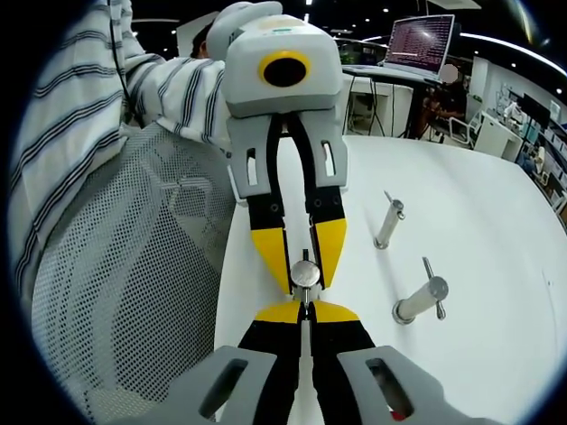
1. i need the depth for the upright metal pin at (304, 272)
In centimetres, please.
11.9
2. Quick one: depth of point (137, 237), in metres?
0.161
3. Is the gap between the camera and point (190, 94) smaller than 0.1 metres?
no
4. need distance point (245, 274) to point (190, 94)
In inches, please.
9.1
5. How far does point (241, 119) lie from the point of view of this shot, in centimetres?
12.5
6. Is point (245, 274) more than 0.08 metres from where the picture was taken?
yes
